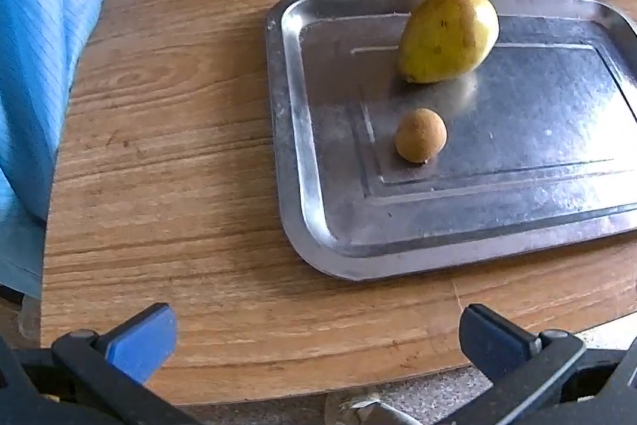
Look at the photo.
From which side should air be blown at the small brown round fruit at <421, 132> to move it away from the photo's middle, right or left?
left

If you had to point to where the small brown round fruit at <421, 132> isn't, would you point left or right of centre?
left

